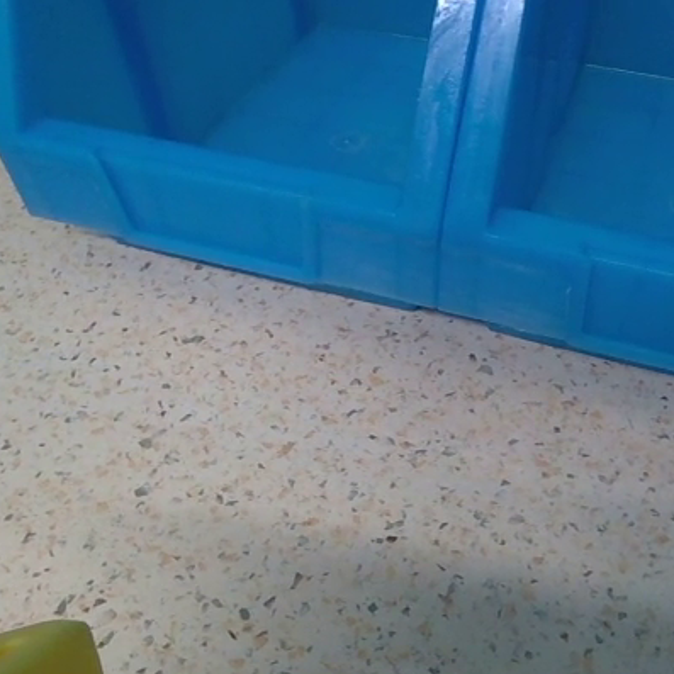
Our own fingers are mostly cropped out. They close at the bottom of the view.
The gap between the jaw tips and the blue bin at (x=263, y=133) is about 27.9 cm.
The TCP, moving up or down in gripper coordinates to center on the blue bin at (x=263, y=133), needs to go 5.0 cm up.
